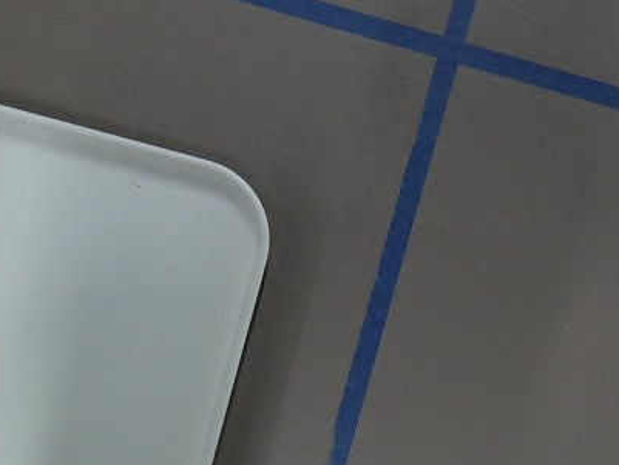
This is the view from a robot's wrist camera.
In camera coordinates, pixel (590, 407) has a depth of 31.5 cm.
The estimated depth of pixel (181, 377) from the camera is 32.4 cm.
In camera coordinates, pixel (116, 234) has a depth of 32.9 cm.
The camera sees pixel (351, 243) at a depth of 32.6 cm.
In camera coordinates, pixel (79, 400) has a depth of 32.6 cm.
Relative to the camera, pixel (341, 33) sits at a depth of 33.2 cm.
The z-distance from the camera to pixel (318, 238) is 32.7 cm.
